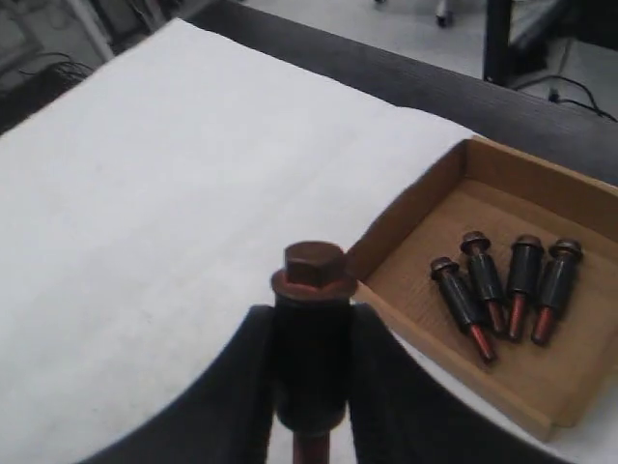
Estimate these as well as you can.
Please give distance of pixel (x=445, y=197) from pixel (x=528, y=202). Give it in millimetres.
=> 60 millimetres.
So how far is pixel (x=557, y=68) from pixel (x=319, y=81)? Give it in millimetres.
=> 1351 millimetres.
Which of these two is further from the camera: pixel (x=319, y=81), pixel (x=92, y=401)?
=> Pixel (x=319, y=81).
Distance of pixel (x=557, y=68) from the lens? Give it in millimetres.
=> 1562 millimetres.
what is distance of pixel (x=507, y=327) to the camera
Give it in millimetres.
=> 298 millimetres.
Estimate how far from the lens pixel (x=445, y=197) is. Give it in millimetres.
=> 380 millimetres.
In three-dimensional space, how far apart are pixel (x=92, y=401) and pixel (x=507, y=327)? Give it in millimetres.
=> 291 millimetres.
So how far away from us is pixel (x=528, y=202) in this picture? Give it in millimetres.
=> 360 millimetres.
